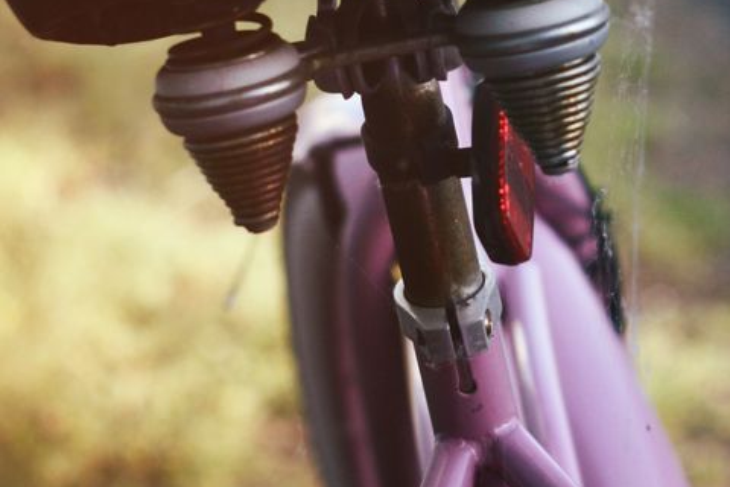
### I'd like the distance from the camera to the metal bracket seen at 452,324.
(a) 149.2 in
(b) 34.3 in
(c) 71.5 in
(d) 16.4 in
b

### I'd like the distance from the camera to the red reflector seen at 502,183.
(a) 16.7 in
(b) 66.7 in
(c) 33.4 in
c

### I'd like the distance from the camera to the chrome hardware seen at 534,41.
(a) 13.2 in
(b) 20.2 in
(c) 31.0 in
c

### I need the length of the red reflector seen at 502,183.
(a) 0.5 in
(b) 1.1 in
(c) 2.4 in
c

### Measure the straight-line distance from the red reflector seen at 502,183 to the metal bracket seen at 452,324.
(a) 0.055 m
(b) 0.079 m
a

